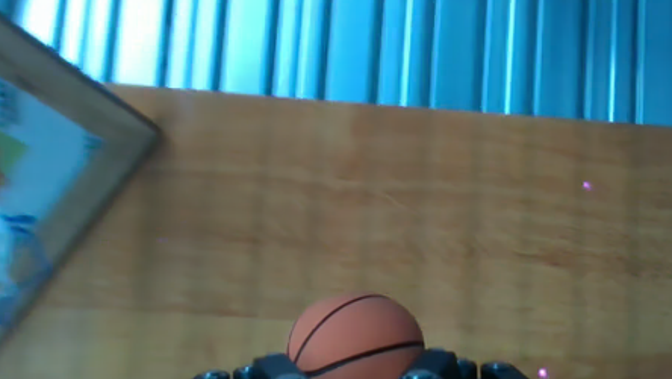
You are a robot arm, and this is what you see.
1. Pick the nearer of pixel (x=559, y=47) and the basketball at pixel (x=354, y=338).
The basketball at pixel (x=354, y=338).
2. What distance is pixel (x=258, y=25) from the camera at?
0.528 metres.
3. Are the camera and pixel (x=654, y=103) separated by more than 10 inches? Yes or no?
Yes.
